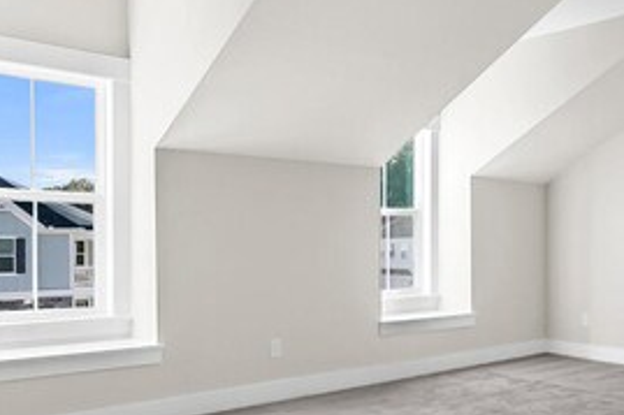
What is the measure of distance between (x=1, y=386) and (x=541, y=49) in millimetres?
4277

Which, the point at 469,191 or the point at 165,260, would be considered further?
the point at 469,191

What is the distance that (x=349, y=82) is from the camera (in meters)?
4.51

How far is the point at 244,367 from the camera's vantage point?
484 centimetres

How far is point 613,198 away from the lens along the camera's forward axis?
6.12 meters

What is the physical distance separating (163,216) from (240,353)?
99cm

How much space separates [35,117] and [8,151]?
26cm

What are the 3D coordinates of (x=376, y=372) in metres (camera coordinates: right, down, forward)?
(0.49, 1.24, 5.47)

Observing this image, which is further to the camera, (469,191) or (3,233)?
(469,191)

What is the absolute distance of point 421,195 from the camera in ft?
21.1

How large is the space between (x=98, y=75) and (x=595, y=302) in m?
4.33

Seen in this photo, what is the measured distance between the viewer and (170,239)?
15.1ft

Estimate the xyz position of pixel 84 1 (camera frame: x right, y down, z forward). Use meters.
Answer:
(-1.25, -1.15, 4.65)

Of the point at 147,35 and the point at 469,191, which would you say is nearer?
the point at 147,35

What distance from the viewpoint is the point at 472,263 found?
6183 millimetres

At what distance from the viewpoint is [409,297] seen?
618 cm

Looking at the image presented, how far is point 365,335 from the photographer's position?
214 inches

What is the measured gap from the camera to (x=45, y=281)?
180 inches

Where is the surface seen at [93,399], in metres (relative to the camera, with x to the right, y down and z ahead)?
(-1.18, 1.08, 4.28)

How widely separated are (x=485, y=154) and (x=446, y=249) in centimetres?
91

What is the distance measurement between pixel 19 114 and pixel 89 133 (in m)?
0.38
